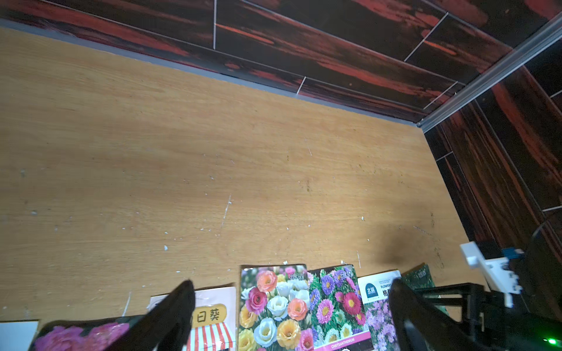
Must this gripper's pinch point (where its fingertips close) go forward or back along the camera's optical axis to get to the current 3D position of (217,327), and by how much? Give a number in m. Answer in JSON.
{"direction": "forward", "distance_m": 0.186}

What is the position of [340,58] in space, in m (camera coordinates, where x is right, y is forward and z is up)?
(0.129, 0.483, 0.274)

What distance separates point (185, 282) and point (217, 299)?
246 mm

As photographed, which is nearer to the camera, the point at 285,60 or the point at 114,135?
the point at 114,135

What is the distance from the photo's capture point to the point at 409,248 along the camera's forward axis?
1.519ft

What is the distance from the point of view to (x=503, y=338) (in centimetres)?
22.8

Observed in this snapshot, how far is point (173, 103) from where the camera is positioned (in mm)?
398

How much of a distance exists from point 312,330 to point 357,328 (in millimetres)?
89

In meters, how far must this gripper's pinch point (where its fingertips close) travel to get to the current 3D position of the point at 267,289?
0.26

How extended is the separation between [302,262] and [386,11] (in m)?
0.49

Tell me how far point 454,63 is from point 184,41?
67.2 cm

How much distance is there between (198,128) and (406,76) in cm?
55.9

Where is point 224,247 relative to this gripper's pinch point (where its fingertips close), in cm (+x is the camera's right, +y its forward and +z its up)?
(-10.6, 23.1, -5.8)

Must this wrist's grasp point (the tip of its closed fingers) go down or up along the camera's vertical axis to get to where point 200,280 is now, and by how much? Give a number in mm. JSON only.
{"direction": "down", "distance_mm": 95}

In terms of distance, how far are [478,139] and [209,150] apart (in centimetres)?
74.9

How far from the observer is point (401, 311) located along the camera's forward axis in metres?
0.08

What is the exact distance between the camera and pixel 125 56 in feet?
1.32

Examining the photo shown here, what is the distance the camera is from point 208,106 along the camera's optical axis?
42.4cm

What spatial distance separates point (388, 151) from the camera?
0.58m

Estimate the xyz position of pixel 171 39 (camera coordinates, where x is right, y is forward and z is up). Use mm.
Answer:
(-241, 408, 270)

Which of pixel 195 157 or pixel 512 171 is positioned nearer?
pixel 195 157

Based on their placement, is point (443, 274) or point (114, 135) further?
point (443, 274)

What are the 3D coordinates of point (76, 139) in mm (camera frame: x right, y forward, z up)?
(-337, 313, 57)

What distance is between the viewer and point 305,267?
0.36 metres

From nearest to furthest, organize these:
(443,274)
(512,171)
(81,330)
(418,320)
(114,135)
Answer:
(418,320) < (81,330) < (114,135) < (443,274) < (512,171)

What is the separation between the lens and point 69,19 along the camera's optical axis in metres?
0.36

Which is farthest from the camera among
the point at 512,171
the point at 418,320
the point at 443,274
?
the point at 512,171
